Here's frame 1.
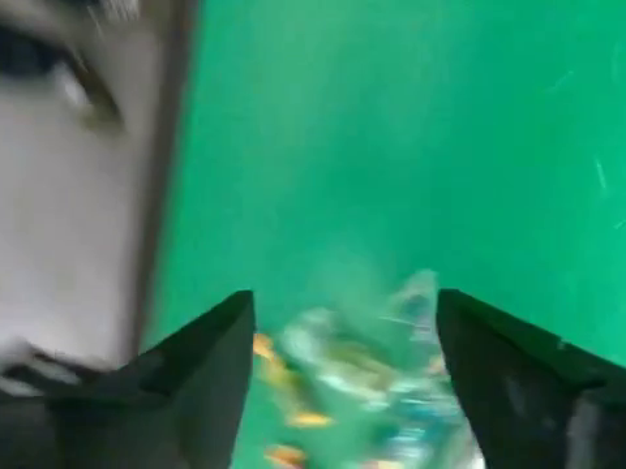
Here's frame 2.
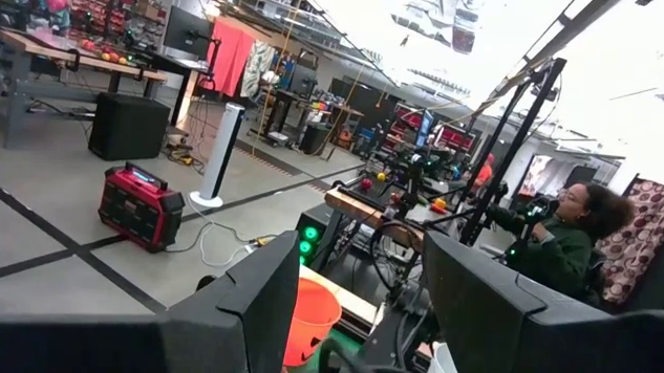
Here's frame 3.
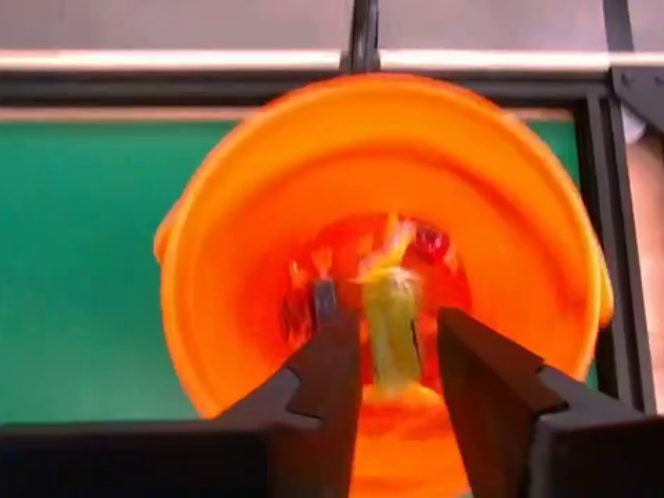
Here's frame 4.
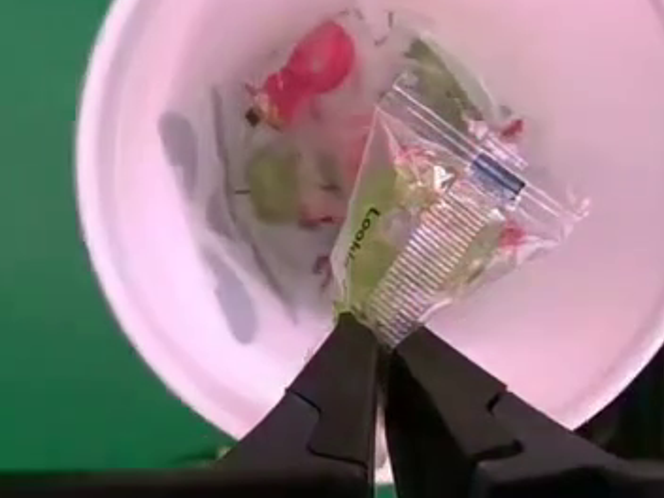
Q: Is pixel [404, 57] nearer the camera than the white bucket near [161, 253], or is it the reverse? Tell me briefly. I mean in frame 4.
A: It looks like the white bucket near [161, 253] is nearer.
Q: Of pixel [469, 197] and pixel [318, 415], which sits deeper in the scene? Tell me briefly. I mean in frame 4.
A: I think pixel [469, 197].
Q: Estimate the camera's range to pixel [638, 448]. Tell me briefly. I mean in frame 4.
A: 229mm, roughly.
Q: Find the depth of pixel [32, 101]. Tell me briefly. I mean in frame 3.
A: Somewhere near 312mm.
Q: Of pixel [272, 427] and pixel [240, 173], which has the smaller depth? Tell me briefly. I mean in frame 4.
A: Pixel [272, 427] sits closer.
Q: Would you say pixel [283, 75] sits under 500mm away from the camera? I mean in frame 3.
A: Yes.
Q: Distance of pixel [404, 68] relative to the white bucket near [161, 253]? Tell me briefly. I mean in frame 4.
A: ~116mm
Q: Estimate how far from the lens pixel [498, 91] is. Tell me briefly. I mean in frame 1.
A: 232mm or so.
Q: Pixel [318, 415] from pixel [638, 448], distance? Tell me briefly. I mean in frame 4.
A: Around 205mm.
